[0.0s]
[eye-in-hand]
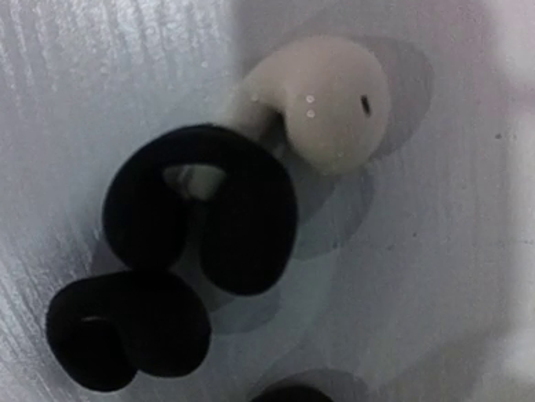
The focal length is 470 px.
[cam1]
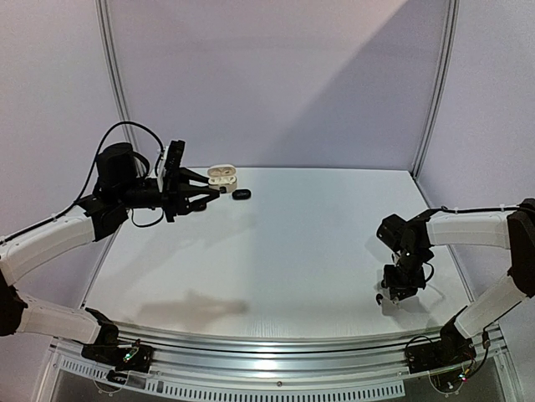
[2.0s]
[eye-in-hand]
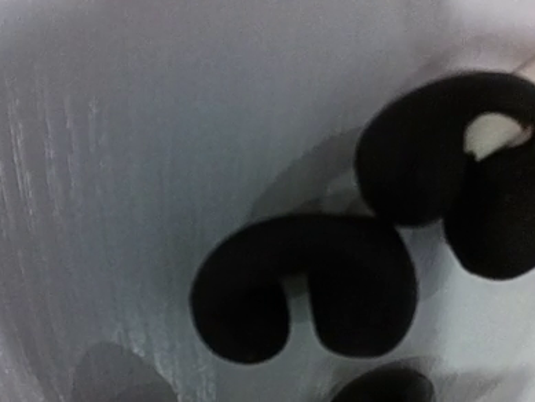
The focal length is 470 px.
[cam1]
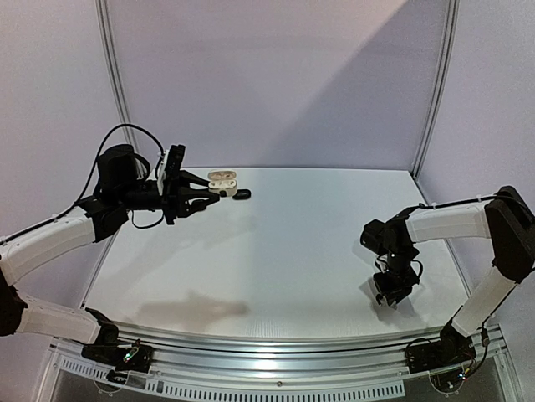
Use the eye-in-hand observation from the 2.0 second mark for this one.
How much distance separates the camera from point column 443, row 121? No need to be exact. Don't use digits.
five centimetres
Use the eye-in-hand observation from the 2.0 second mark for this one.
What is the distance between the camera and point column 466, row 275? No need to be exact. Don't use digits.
seven centimetres
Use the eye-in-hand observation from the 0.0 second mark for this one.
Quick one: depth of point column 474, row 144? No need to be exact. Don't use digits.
seven centimetres
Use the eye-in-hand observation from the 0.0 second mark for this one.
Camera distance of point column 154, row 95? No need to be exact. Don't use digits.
six centimetres
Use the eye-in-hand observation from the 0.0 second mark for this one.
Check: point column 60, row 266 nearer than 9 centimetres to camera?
yes
